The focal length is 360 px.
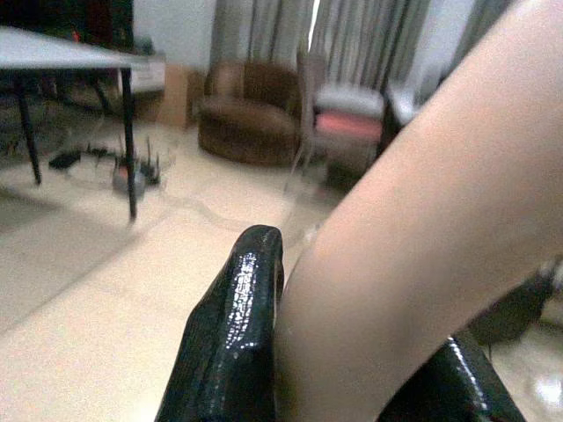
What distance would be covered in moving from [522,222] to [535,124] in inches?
0.68

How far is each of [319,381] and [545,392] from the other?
129.3 centimetres

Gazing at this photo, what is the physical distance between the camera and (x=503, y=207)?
0.064m

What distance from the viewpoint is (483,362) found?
0.241ft

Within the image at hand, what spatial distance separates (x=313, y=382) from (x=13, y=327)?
115.8 cm

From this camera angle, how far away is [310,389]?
6.2 cm

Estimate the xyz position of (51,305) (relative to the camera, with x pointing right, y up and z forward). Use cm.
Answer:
(-65.2, -27.4, 100.6)

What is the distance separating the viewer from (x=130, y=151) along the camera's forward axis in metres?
1.323

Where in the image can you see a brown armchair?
(251,109)

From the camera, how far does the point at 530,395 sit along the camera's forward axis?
39.12 inches

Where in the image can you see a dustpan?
[422, 229]

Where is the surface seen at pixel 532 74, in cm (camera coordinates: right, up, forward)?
(4.3, 2.3, 6.1)

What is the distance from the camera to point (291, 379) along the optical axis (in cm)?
6.3

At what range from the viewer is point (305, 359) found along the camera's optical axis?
6.1 centimetres

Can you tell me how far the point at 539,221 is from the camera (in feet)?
0.208
